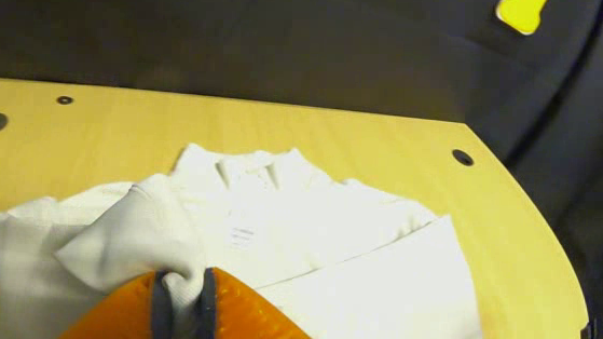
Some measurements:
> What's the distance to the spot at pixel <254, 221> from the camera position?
39.0 centimetres
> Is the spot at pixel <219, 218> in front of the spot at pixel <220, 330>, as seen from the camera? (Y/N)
N
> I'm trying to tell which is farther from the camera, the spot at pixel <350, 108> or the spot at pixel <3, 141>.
the spot at pixel <350, 108>
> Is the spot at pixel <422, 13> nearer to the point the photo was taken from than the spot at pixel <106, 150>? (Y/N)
N
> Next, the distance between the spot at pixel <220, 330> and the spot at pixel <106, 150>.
39.1 centimetres
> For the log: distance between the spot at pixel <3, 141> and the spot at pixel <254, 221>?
36.2 centimetres
